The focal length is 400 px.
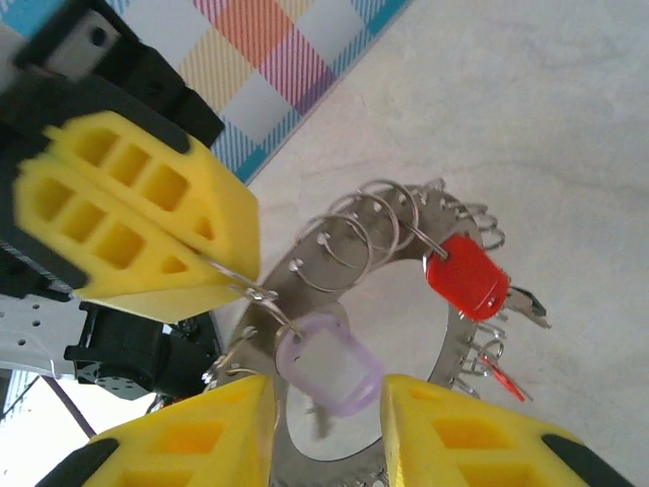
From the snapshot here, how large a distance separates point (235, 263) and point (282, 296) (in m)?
0.02

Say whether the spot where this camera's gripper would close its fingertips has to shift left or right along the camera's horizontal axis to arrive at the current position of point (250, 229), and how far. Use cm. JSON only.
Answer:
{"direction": "left", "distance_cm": 2.1}

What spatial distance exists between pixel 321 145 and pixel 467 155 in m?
0.22

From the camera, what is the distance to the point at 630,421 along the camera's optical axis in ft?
0.72

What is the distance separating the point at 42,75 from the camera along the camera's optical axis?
0.377ft

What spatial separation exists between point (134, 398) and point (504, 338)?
13.74 inches

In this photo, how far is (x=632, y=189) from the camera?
273 millimetres

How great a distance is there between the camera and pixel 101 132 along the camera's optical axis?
0.11 m

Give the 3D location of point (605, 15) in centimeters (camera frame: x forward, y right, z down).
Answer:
(35.0, 25.3, -20.3)

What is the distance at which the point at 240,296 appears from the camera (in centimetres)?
10.5

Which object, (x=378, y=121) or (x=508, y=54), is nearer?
(x=508, y=54)

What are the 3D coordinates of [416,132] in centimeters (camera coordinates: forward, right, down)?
(43.3, 10.5, -12.3)

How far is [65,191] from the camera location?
10.7cm

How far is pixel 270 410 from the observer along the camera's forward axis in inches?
3.52

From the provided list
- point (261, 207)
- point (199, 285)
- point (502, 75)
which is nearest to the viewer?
point (199, 285)

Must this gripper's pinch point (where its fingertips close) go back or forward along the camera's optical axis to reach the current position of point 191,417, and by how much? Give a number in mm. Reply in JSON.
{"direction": "back", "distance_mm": 22}

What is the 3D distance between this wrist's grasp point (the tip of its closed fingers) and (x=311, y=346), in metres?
0.03

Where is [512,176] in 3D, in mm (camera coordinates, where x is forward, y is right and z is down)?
(336, 163, -58)

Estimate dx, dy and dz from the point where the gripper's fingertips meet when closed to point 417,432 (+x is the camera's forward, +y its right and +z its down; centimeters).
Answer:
(-2.9, 1.4, -0.5)

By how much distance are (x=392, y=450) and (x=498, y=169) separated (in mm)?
322

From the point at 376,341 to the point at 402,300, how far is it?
41mm

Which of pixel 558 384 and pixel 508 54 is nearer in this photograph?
pixel 558 384

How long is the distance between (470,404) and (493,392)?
0.23 meters

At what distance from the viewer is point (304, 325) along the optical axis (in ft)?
0.38

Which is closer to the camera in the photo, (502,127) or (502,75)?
(502,127)

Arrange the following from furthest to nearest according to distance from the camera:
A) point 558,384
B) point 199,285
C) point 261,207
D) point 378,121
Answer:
point 261,207, point 378,121, point 558,384, point 199,285

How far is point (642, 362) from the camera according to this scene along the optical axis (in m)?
0.23
